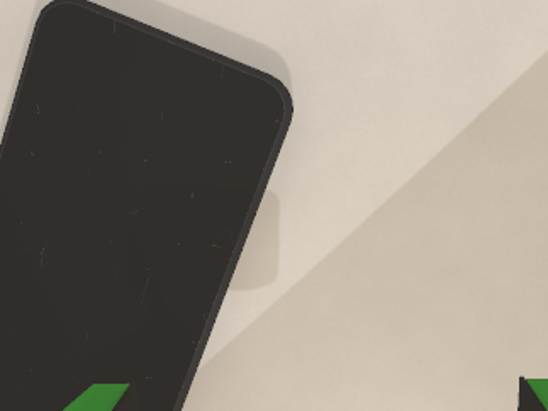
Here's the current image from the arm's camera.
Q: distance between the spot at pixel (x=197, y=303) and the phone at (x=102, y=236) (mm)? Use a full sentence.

The actual distance between the spot at pixel (x=197, y=303) and the phone at (x=102, y=236) is close to 33 mm.

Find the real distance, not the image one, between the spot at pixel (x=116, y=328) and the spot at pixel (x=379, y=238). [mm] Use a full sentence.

From the spot at pixel (x=116, y=328) to the spot at pixel (x=379, y=238) it is 82 mm.

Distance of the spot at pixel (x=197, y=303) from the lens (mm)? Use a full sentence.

The spot at pixel (x=197, y=303) sits 178 mm from the camera.

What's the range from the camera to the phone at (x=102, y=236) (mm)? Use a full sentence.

From the lens, the phone at (x=102, y=236) is about 177 mm away.

